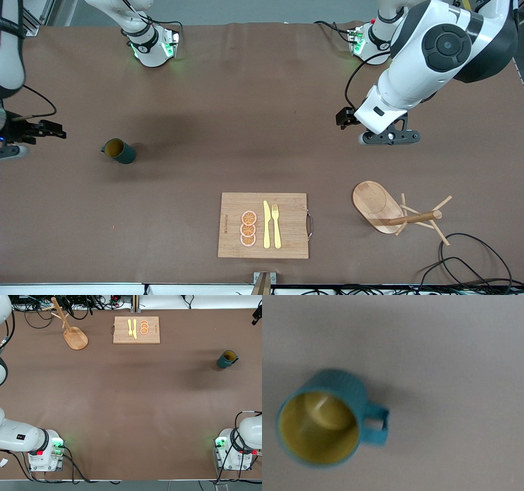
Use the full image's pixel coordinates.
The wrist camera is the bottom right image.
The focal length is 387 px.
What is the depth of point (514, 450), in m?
0.459
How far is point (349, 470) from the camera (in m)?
0.477
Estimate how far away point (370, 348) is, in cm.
43.7
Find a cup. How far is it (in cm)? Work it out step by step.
Location: (320, 430)
Endpoints: (293, 457), (367, 393)
Apparent size = √((367 - 293)² + (457 - 393)²) = 98 px
Real size ≈ 10.7 cm
Distance from the camera = focal length · real size / apparent size = 387 · 10.7 / 98 = 42.3 cm
